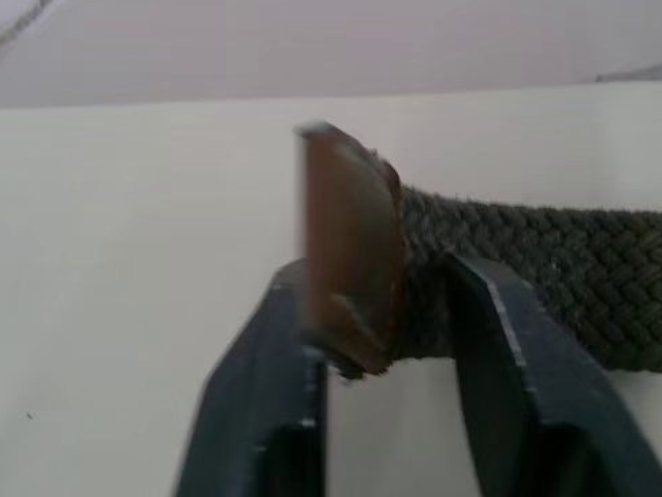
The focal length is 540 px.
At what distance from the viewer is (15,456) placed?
11.3cm

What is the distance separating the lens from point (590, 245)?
4.12 inches

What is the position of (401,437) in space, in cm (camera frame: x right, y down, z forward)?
(1.1, 2.9, 8.5)

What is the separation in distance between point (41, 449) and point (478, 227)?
99mm

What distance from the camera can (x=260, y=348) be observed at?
2.69 inches

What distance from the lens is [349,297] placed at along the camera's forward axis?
0.07 meters

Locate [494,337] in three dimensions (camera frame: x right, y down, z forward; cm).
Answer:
(2.1, 1.1, 6.9)

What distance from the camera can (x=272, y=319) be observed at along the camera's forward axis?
72 millimetres

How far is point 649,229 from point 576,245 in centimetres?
1.5

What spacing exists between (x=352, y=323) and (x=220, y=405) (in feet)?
0.06

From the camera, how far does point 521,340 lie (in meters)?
0.07

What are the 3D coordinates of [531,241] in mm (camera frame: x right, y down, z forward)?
(40, -1, 105)

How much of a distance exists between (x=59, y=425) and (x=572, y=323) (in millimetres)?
106

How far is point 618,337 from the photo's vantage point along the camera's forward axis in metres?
0.10

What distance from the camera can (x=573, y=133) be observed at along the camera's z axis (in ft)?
0.47

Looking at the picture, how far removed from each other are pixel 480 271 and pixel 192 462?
0.05 metres

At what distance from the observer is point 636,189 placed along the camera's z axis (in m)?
0.12
